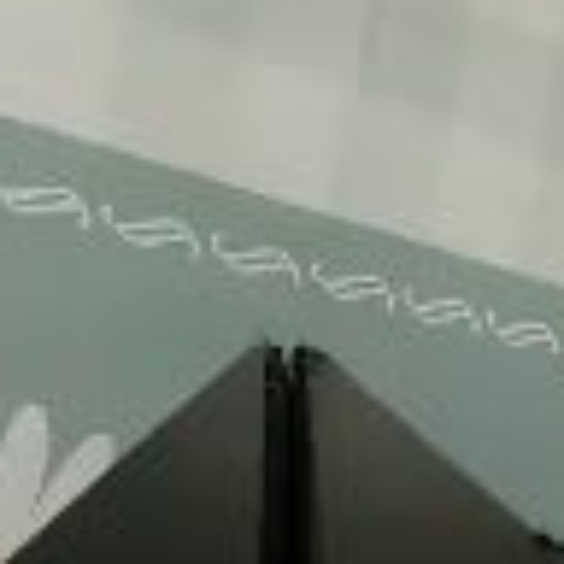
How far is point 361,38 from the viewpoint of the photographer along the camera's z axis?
0.423m

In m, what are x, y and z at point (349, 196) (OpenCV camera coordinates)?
(0.020, -0.026, 0.421)

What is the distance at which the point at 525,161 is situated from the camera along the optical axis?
1.502ft

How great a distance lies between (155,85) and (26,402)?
0.303 ft

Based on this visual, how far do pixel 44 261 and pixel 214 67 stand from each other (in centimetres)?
7.4

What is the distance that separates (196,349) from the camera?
0.395 m

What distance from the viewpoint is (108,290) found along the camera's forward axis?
14.98 inches

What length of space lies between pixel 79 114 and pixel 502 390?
6.60 inches

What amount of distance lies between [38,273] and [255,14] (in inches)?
3.89

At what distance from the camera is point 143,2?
384 millimetres

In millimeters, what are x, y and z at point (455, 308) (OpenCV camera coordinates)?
(54, 8, 443)

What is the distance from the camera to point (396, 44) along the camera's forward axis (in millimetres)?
430

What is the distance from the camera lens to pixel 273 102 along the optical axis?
406 millimetres

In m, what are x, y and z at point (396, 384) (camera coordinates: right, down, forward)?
(0.035, 0.031, 0.432)

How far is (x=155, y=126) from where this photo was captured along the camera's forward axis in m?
0.387

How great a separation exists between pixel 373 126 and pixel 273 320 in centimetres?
6.8

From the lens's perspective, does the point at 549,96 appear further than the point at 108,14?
Yes

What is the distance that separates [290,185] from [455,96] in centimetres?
6.8

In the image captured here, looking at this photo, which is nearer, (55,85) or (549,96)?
(55,85)

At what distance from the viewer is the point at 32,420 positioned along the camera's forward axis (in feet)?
1.212

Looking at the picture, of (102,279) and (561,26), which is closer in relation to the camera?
(102,279)
